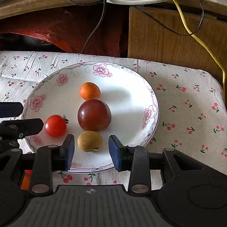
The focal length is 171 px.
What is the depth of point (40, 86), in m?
0.254
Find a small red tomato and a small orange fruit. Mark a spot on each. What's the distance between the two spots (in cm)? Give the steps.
Small red tomato: pixel (55, 125), depth ≈ 20.6 cm
Small orange fruit: pixel (89, 91), depth ≈ 24.3 cm
Gap across the image ≈ 6.1 cm
Depth gap = 24.3 - 20.6 = 3.7 cm
Straight-line distance = √(gap across the image² + depth gap²) = √(6.1² + 3.7²) = 7.1 cm
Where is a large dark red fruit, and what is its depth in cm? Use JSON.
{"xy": [94, 115], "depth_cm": 19.6}
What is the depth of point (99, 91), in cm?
25.0
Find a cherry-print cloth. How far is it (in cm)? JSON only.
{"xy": [193, 101], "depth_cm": 23.2}
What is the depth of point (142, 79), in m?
0.235
